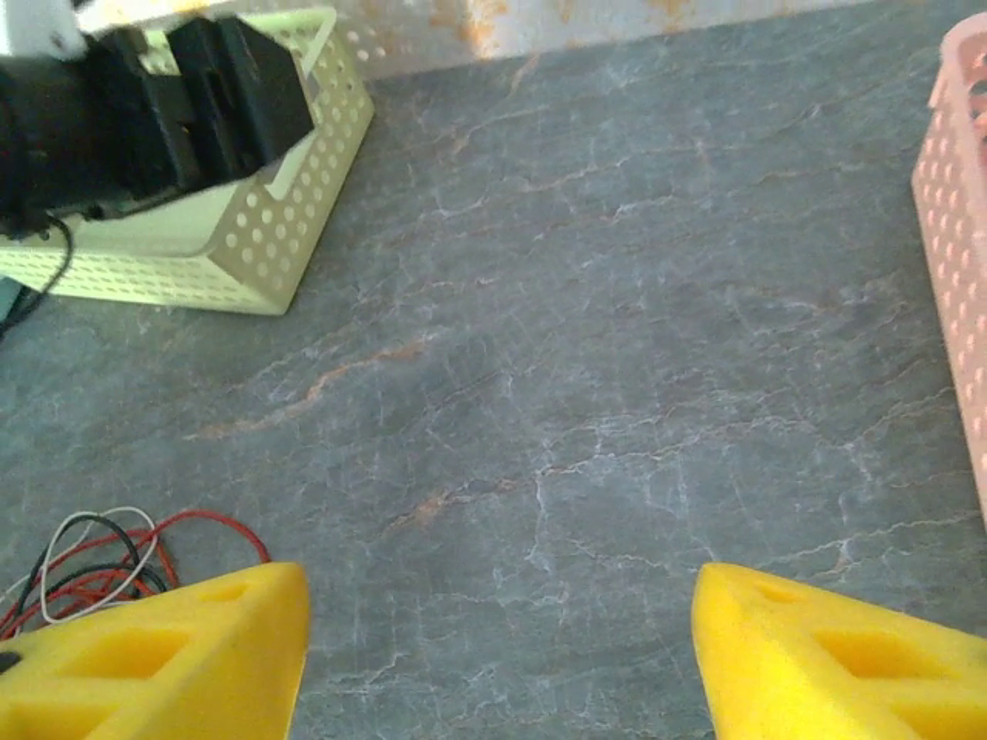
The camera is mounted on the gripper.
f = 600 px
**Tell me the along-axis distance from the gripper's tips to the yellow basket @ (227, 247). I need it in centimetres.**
27.8cm

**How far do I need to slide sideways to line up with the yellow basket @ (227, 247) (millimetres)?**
Left by 160mm

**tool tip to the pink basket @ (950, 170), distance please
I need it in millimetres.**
272mm

